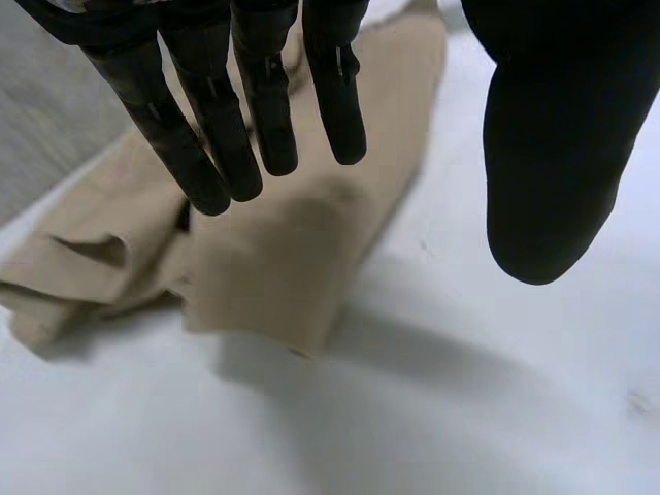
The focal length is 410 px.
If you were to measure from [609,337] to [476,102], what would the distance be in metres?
0.21

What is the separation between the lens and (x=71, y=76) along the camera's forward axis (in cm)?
54.5

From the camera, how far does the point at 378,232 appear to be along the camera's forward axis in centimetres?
25.5

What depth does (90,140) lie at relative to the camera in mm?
579

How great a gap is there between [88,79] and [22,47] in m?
0.08

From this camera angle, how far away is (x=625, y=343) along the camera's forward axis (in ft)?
0.56

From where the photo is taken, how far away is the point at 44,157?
0.55 metres

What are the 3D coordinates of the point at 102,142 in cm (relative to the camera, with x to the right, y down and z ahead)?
(-33.5, -15.9, 59.0)

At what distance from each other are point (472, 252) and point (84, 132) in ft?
1.90

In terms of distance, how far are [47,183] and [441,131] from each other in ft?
1.76

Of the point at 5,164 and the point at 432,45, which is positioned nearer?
the point at 432,45

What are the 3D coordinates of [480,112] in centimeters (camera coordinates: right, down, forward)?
(11.2, -10.4, 30.4)

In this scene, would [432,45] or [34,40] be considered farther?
[34,40]

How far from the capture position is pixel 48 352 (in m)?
0.29

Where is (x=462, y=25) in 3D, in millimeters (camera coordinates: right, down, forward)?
(134, -230, 409)

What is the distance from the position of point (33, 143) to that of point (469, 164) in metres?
0.56

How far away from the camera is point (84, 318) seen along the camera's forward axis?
0.30 metres

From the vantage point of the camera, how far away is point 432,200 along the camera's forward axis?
25.7cm

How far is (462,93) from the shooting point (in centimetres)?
32.8

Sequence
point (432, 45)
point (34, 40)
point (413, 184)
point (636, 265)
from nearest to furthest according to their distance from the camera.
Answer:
point (636, 265)
point (413, 184)
point (432, 45)
point (34, 40)

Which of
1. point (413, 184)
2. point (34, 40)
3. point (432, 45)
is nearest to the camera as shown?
point (413, 184)
